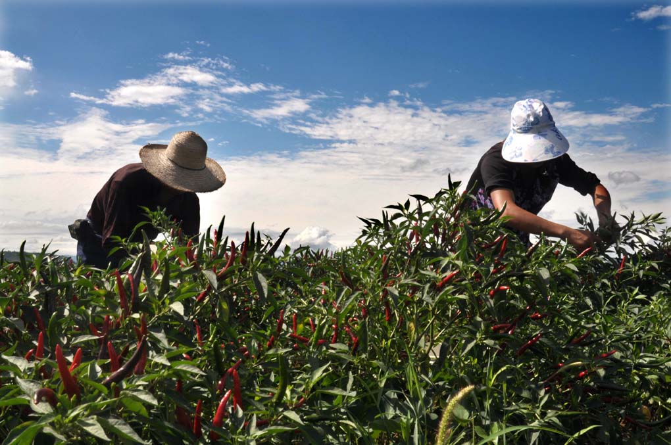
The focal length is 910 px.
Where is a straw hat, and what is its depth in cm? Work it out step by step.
Pixel: (183, 163)
Edges: (140, 148), (225, 179)
Span in the image = √((225 − 140)² + (179 − 148)²) = 90 px
True span ≈ 40.7 cm
Distance = focal length × true span / span in the image = 910 × 40.7 / 90 = 411.5 cm
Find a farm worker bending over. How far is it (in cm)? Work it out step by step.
Pixel: (149, 192)
Edges: (77, 246), (206, 154)
Span in the image = √((206 − 77)² + (246 − 154)²) = 158 px
True span ≈ 70.0 cm
Distance = focal length × true span / span in the image = 910 × 70.0 / 158 = 403.2 cm
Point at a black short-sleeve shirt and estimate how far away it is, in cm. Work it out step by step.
Pixel: (526, 179)
Edges: (470, 180), (598, 180)
Span in the image = 598 − 470 = 128 px
True span ≈ 50.9 cm
Distance = focal length × true span / span in the image = 910 × 50.9 / 128 = 361.9 cm
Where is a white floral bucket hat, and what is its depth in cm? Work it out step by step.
Pixel: (533, 134)
Edges: (524, 100), (540, 162)
Span in the image = √((540 − 524)² + (162 − 100)²) = 64 px
True span ≈ 24.3 cm
Distance = focal length × true span / span in the image = 910 × 24.3 / 64 = 345.5 cm
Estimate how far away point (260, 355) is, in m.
2.13
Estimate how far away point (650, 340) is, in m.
2.56
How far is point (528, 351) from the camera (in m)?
2.27
